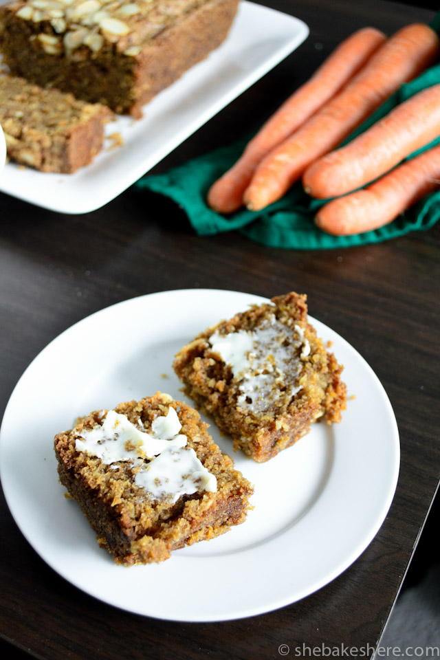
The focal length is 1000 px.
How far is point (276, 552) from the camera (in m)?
0.37
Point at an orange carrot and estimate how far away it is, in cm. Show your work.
Location: (294, 114)
Opposite edges: (210, 205), (375, 29)
Span in pixels = √((375 − 210)² + (205 − 29)²) = 241 px
Real span ≈ 13.5 cm
Distance = focal length × real span / span in pixels = 1000 × 13.5 / 241 = 56.0 cm
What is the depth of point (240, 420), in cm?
39.2
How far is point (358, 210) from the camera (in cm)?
49.9
